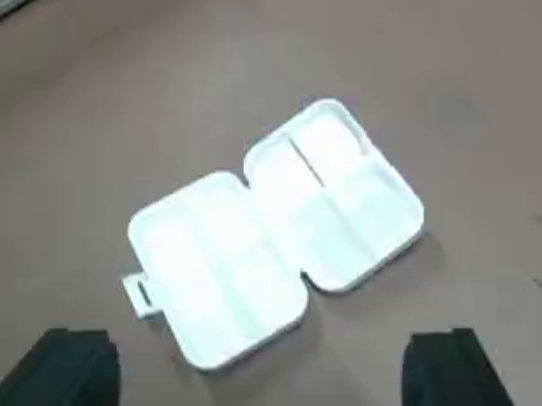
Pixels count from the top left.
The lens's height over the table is 376 mm.
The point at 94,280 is 0 mm above the table.
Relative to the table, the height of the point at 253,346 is 17 mm.
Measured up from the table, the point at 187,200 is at 18 mm.
